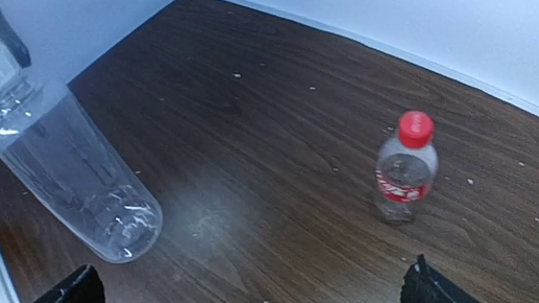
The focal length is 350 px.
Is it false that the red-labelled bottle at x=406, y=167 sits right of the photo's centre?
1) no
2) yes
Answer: 1
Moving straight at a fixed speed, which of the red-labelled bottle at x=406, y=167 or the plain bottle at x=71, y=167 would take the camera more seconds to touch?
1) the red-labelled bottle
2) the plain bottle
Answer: 1
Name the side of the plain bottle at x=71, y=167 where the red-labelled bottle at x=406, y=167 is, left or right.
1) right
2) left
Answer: 1
